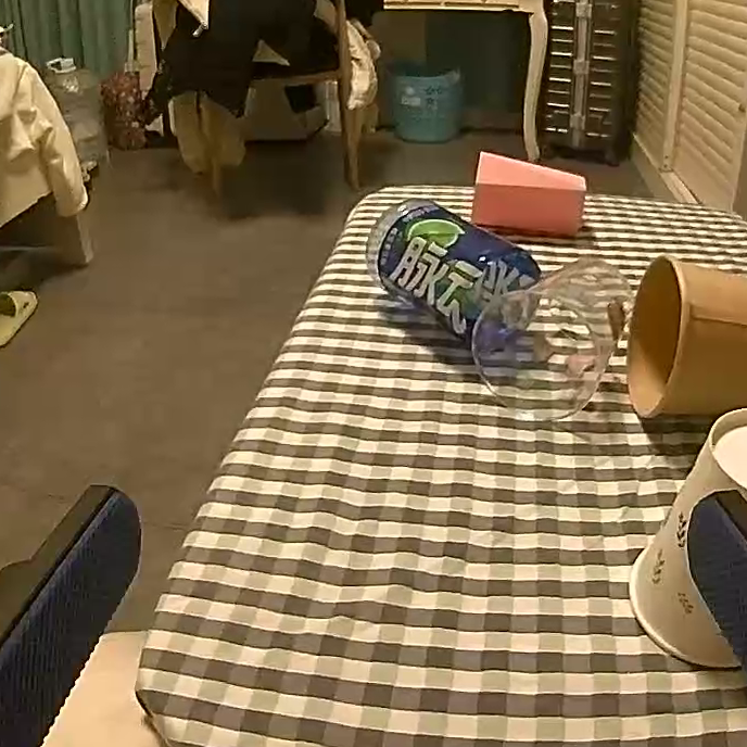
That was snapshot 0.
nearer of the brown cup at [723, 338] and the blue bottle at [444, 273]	The brown cup.
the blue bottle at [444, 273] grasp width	0.062 m.
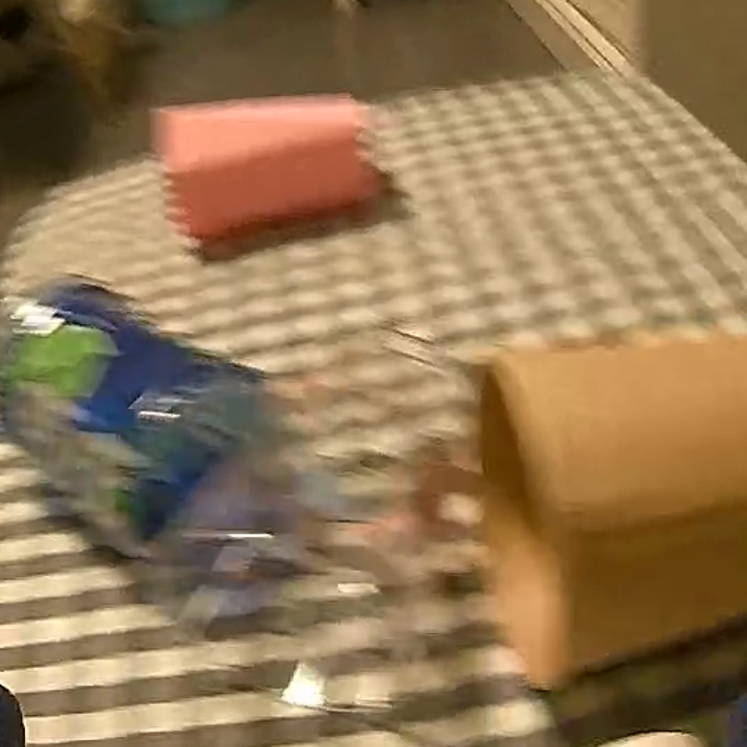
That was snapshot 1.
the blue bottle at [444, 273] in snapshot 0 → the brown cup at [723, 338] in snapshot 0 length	0.163 m.
